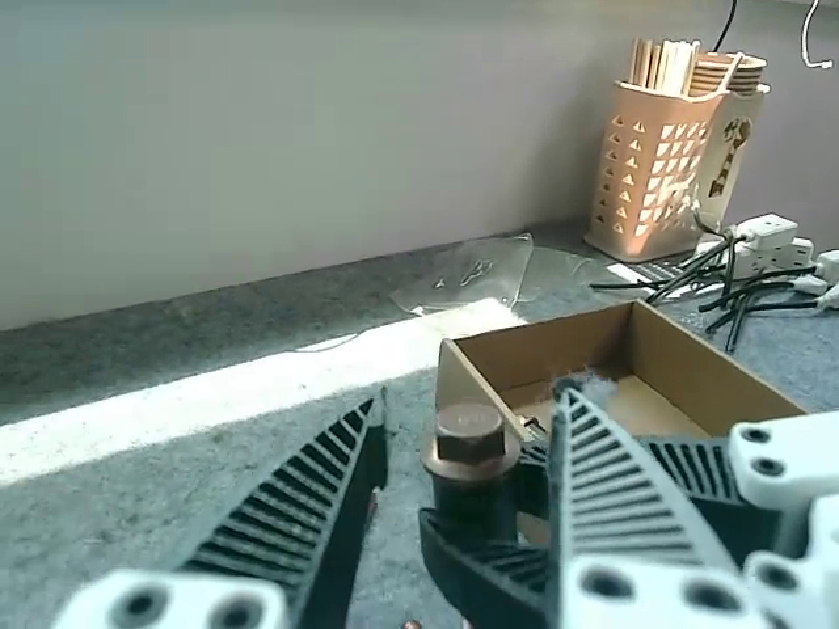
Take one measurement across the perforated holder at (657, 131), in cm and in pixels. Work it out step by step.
Real size ≈ 15.4 cm
Edges: (638, 261), (668, 96)
Size in the image = √((668 − 638)² + (261 − 96)²) = 168 px
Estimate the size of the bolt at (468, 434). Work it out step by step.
Real size ≈ 1.5 cm
Edges: (435, 436), (503, 432)
Size in the image = √((503 − 435)² + (436 − 432)²) = 68 px
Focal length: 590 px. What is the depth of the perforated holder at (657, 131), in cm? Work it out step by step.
Depth = focal length × real size / size in the image = 590 × 15.4 / 168 = 54.1 cm
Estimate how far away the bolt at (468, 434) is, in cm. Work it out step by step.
Depth = focal length × real size / size in the image = 590 × 1.5 / 68 = 13.0 cm
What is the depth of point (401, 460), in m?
0.331
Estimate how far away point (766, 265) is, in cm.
56.4
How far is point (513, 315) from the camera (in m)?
0.479
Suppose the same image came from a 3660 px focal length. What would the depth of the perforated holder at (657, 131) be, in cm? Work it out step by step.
Depth = focal length × real size / size in the image = 3660 × 15.4 / 168 = 335.5 cm
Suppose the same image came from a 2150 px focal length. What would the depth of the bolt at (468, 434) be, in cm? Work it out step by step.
Depth = focal length × real size / size in the image = 2150 × 1.5 / 68 = 47.4 cm
